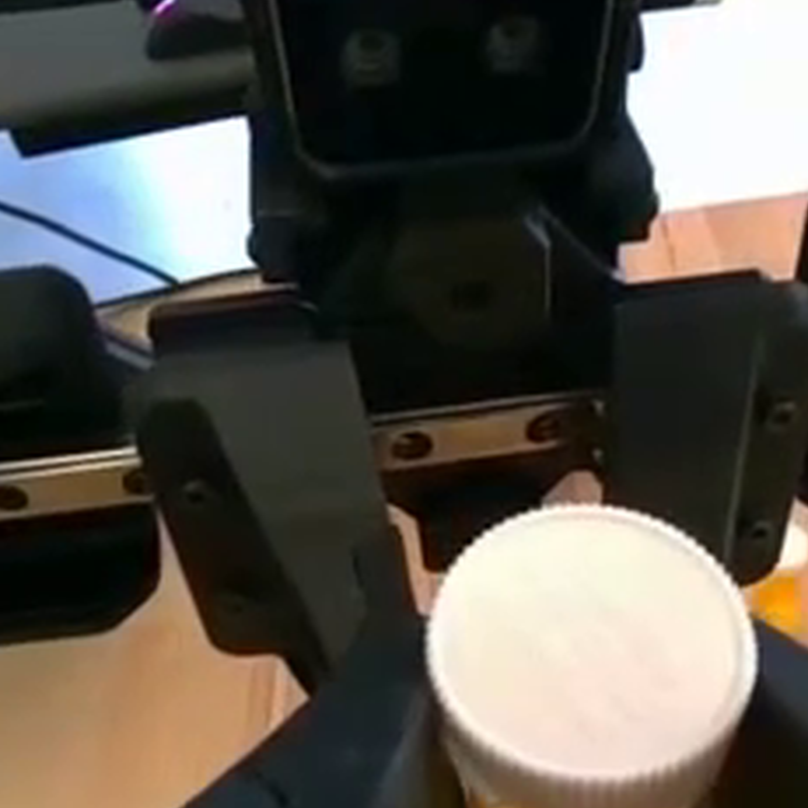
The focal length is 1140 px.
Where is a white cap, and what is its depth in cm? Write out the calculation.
Position in the image: (585, 624)
Endpoints: (428, 666), (753, 666)
Size in the image = 753 − 428 = 325 px
True size ≈ 2.5 cm
Depth = focal length × true size / size in the image = 1140 × 2.5 / 325 = 8.8 cm
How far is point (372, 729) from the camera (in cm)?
7.9
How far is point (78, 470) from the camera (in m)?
0.15
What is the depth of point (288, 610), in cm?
14.1
